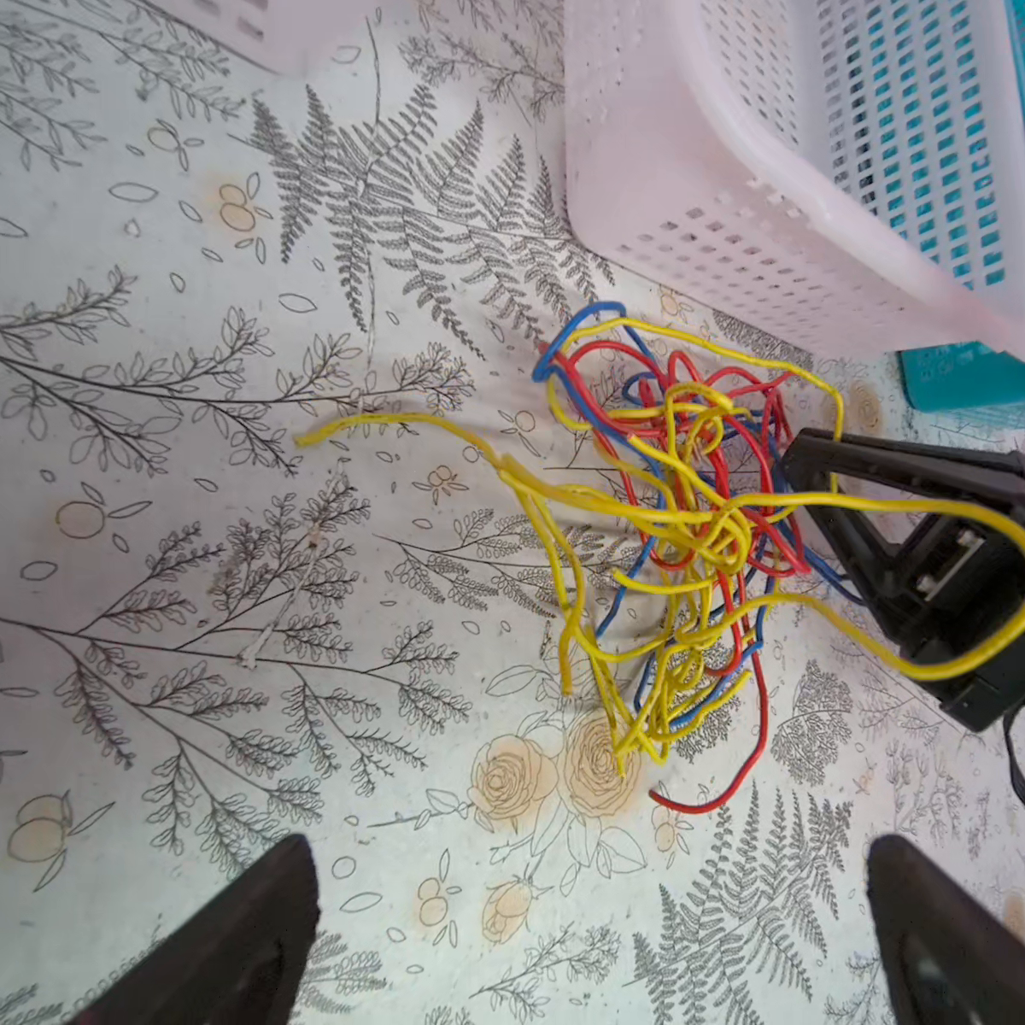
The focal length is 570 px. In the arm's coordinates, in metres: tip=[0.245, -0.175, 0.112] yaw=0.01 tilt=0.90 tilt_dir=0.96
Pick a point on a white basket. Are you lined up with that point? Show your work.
White basket: pixel (770, 179)
Where the gripper would land, going straight down: (390, 783)
Gap right in the picture ≈ 0.061 m
Gap up in the picture ≈ 0.156 m
Picture right, in the arm's axes = (cos(yaw), sin(yaw)) = (cos(0.01), sin(0.01)) = (1.000, 0.010)
Picture up, in the arm's axes = (-sin(yaw), cos(yaw)) = (-0.010, 1.000)
Move = gap right × picture right + gap up × picture up = 0.061 × (1.000, 0.010) + 0.156 × (-0.010, 1.000) = (0.059, 0.157) m
New position = tip + move = (0.245, -0.175) + (0.059, 0.157) = (0.304, -0.018) m
Length of the move = √(0.059² + 0.157²) = 0.168 m
Lined up (within 0.02 m)? 0.168 ≥ 0.02, so no
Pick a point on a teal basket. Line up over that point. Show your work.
Teal basket: pixel (1010, 393)
Where the gripper would land, going straight down: (390, 783)
Gap right in the picture ≈ 0.345 m
Gap up in the picture ≈ 0.190 m
Picture right, in the arm's axes = (cos(yaw), sin(yaw)) = (cos(0.01), sin(0.01)) = (1.000, 0.010)
Picture up, in the arm's axes = (-sin(yaw), cos(yaw)) = (-0.010, 1.000)
Move = gap right × picture right + gap up × picture up = 0.345 × (1.000, 0.010) + 0.190 × (-0.010, 1.000) = (0.343, 0.193) m
New position = tip + move = (0.245, -0.175) + (0.343, 0.193) = (0.588, 0.018) m
Length of the move = √(0.343² + 0.193²) = 0.394 m
Lined up before the move (within 0.02 m)? 0.394 ≥ 0.02, so no
